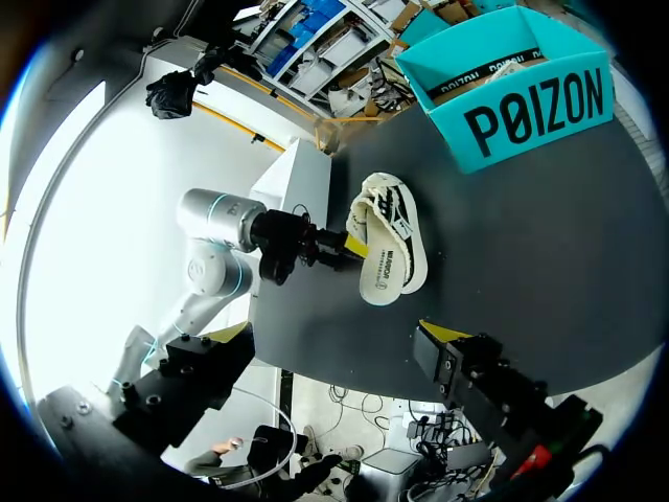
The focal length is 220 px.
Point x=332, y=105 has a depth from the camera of 86.8 inches.
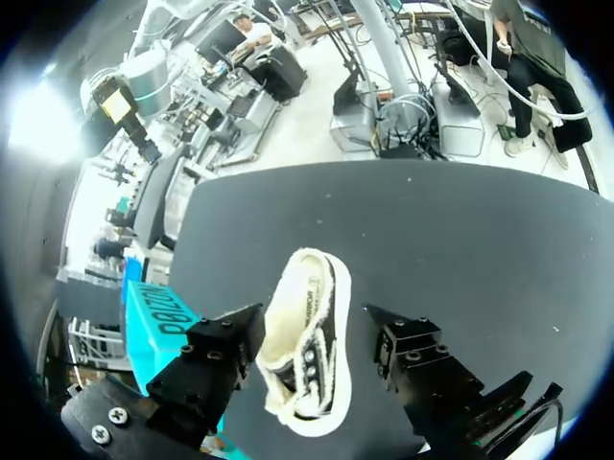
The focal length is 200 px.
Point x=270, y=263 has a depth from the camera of 13.1 inches.
